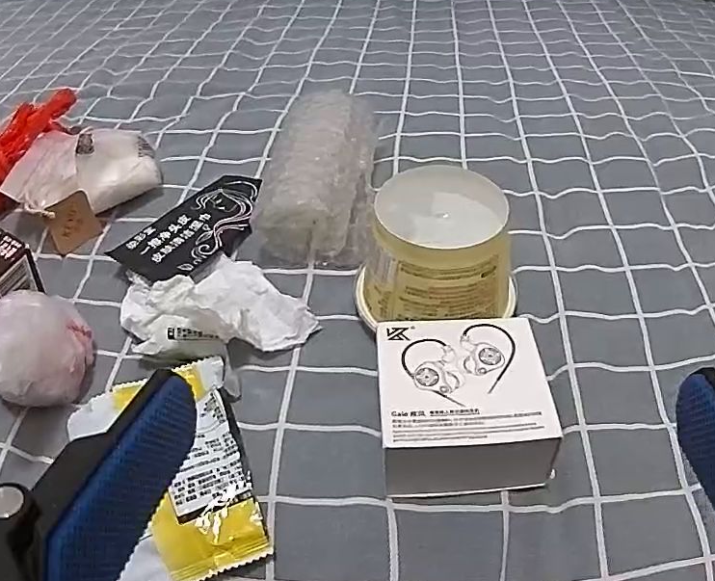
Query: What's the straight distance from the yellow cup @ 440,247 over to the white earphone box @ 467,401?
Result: The vector from the yellow cup @ 440,247 to the white earphone box @ 467,401 has a length of 0.069 meters.
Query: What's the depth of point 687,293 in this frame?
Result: Point 687,293 sits 0.321 meters from the camera.
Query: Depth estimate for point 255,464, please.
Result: Along the camera's viewing axis, point 255,464 is 0.253 meters out.
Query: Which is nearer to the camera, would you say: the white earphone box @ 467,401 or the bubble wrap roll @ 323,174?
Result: The white earphone box @ 467,401 and the bubble wrap roll @ 323,174 differ in depth, and the closer of them is the white earphone box.
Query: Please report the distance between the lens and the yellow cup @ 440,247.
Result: The camera sees the yellow cup @ 440,247 at a depth of 0.258 meters.
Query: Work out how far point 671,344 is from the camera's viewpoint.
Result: Point 671,344 is at a depth of 0.296 meters.
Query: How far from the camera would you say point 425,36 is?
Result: Relative to the camera, point 425,36 sits at a depth of 0.628 meters.
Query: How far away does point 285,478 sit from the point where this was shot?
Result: Judging by eye, point 285,478 is 0.247 meters from the camera.
